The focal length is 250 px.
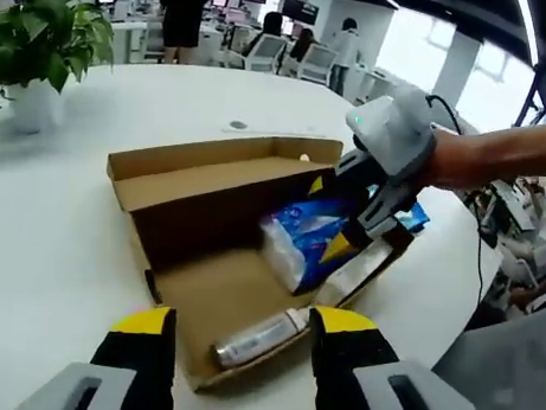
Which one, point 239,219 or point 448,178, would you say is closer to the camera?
point 448,178

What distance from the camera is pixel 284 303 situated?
26.4cm

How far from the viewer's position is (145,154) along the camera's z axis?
0.315 meters

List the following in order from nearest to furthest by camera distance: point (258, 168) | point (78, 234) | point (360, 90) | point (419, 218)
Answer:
point (78, 234) < point (258, 168) < point (419, 218) < point (360, 90)

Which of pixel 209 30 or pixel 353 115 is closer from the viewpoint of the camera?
pixel 353 115

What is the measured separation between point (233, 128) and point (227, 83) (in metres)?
0.370

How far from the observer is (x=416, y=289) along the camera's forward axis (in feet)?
1.123

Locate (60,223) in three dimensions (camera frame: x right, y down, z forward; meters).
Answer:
(-0.272, 0.026, 0.238)

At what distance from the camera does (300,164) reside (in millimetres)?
377

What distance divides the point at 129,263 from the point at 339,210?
0.262 m

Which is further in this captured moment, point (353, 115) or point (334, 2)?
point (334, 2)

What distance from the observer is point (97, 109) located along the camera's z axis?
1.512 ft

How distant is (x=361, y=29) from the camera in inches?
186.15

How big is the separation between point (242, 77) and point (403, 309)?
936 mm

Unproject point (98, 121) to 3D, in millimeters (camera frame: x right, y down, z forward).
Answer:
(-373, -183, 425)

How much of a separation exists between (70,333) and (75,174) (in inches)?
10.06

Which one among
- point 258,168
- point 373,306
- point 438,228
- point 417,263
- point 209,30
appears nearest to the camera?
point 373,306

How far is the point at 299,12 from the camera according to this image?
3019mm

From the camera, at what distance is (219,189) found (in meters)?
0.245

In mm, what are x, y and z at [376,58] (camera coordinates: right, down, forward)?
(2445, -3271, 4658)

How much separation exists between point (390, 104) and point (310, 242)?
0.168 m

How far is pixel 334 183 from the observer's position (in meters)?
0.308

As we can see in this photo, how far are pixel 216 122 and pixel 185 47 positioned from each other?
7.974 feet
